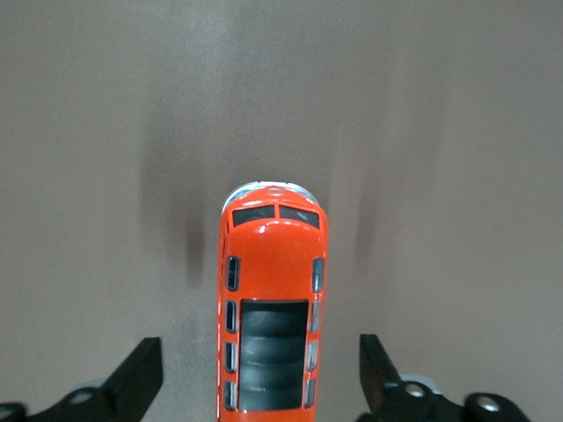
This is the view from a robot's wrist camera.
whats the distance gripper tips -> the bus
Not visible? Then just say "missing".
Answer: 4.0 cm.
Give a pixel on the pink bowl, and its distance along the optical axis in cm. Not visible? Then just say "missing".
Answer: missing
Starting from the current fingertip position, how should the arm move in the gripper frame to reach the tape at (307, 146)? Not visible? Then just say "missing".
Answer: missing
